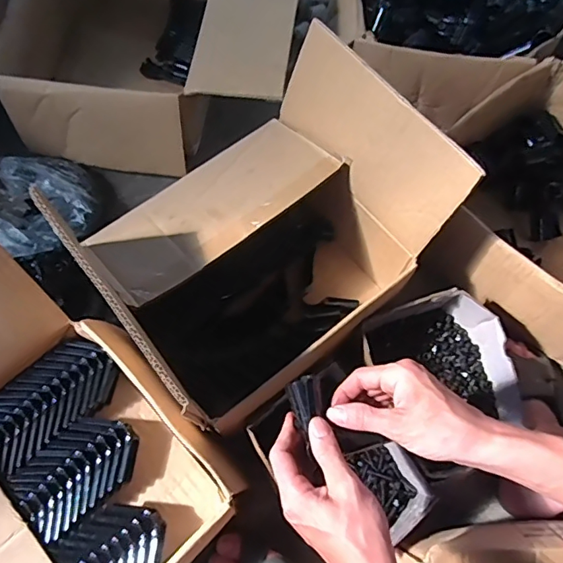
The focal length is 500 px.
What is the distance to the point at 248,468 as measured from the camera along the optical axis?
1.892 feet

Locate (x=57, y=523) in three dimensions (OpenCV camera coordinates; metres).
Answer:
(-0.237, 0.255, 0.503)

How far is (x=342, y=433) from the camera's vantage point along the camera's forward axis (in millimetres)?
437

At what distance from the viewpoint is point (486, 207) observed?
76.4 cm

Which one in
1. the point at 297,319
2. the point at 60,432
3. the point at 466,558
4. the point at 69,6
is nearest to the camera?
the point at 466,558

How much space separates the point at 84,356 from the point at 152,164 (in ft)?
1.075

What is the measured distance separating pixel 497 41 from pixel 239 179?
0.465 m

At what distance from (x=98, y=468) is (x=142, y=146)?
456 mm

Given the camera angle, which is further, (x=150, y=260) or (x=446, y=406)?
(x=150, y=260)

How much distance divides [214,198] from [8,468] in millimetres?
383

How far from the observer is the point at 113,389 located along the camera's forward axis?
23.00 inches

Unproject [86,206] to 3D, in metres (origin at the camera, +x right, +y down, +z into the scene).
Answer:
(-0.285, -0.109, 0.725)

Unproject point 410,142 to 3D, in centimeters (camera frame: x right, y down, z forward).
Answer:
(13.7, -14.7, 54.0)

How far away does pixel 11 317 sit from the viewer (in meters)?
0.534

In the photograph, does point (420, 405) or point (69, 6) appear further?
point (69, 6)

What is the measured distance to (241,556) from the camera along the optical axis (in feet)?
1.861

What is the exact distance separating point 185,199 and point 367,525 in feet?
1.388

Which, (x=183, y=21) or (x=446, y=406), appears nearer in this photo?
(x=446, y=406)

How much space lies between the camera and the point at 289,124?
65.6 cm

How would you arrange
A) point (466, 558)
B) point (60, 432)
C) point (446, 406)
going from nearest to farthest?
1. point (446, 406)
2. point (466, 558)
3. point (60, 432)

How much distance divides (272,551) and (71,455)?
0.252 meters

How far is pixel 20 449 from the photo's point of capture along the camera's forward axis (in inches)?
20.84

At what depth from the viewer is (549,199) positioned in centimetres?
74.3
